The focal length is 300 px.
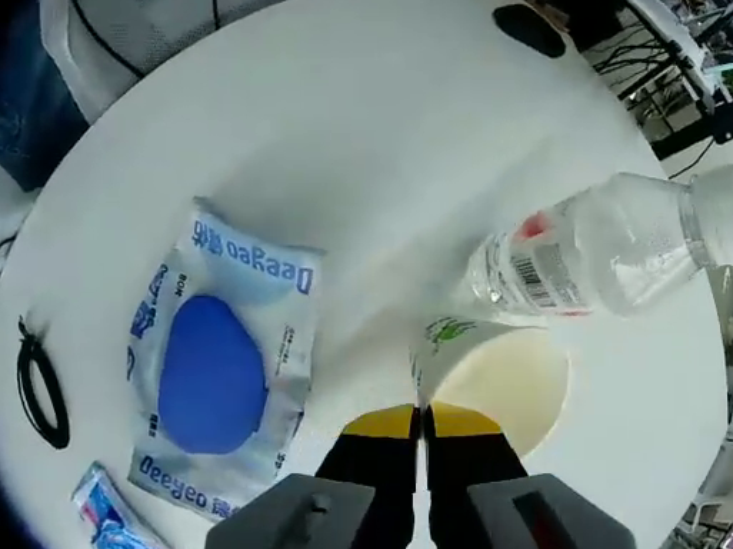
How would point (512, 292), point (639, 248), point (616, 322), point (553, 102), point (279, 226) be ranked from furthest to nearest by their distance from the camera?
point (553, 102)
point (616, 322)
point (279, 226)
point (512, 292)
point (639, 248)

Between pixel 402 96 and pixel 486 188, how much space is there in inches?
4.00

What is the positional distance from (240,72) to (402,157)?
0.537 feet

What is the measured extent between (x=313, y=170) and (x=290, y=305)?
0.304 ft

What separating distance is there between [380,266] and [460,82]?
0.605 ft

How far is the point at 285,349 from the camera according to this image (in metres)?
0.168

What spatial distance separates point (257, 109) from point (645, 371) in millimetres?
458

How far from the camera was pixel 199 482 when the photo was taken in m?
0.151

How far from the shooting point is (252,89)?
0.653ft

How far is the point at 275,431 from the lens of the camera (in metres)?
0.160

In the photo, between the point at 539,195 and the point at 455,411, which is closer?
the point at 455,411

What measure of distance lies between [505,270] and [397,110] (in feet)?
0.493

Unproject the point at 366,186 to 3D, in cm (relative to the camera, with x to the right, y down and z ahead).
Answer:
(-0.1, -6.0, 20.0)

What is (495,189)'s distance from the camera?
0.696 feet

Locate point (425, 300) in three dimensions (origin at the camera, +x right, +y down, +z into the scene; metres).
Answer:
(0.038, 0.017, 0.196)

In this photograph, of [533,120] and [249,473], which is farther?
[533,120]

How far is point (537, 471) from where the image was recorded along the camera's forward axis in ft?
0.621

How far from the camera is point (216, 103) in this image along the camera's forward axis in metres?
0.195

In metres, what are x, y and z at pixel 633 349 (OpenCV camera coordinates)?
(0.273, 0.083, 0.215)

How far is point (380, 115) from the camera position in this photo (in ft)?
0.683

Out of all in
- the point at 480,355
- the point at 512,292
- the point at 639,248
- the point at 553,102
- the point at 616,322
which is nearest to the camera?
the point at 639,248

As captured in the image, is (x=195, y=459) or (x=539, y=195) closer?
(x=195, y=459)

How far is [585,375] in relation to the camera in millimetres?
204
